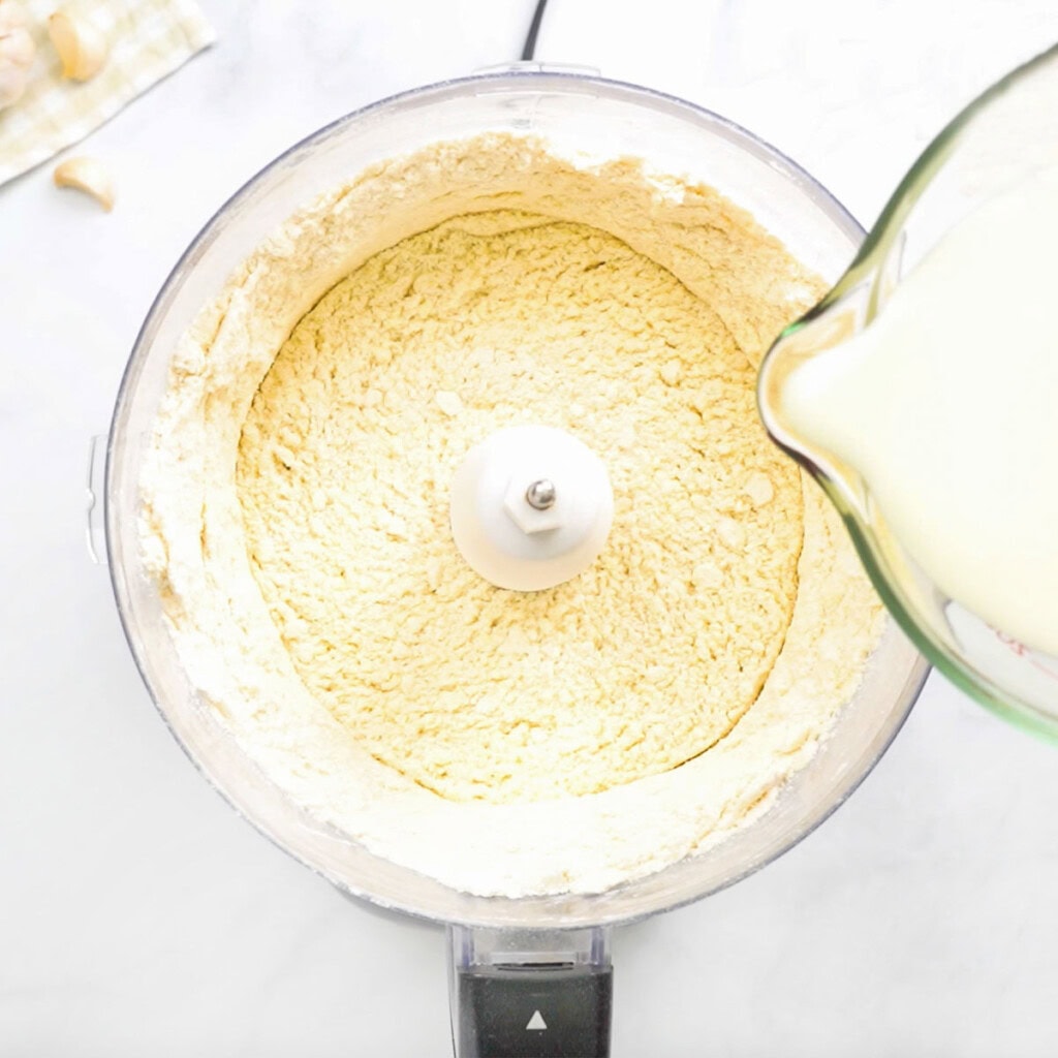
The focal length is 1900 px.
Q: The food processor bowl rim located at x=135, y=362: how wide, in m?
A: Around 0.225 m.
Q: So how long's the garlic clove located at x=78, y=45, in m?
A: Around 0.022 m.
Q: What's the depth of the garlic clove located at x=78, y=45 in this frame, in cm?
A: Around 57.2 cm.
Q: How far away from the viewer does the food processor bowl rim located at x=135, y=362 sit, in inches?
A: Around 20.2 in.
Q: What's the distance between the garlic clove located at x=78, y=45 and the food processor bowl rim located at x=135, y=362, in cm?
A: Around 11.9 cm.
